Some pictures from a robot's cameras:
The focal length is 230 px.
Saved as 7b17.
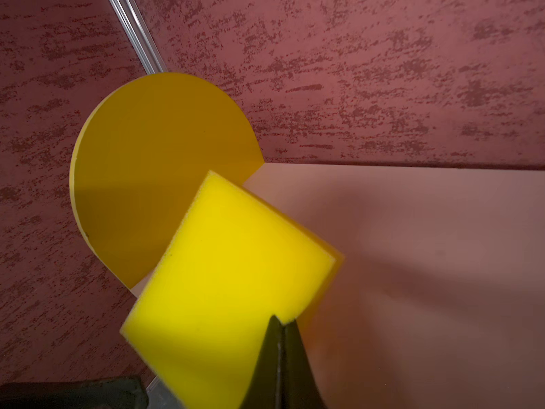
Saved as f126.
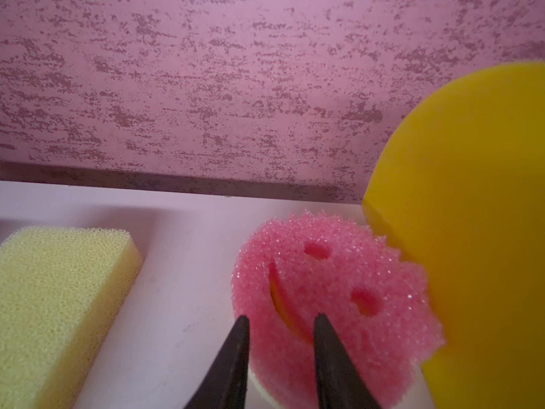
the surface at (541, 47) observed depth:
206 millimeters.
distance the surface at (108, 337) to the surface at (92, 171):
281 millimeters.
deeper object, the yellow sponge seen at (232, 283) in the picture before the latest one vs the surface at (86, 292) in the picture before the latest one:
The surface at (86, 292) in the picture before the latest one.
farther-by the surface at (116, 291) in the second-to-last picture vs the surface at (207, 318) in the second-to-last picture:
430 millimeters.
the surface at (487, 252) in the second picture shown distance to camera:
93 millimeters.
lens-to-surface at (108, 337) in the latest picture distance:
132 millimeters.
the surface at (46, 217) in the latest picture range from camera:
191 millimeters.
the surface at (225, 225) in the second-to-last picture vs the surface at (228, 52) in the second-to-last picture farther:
The surface at (228, 52) in the second-to-last picture.
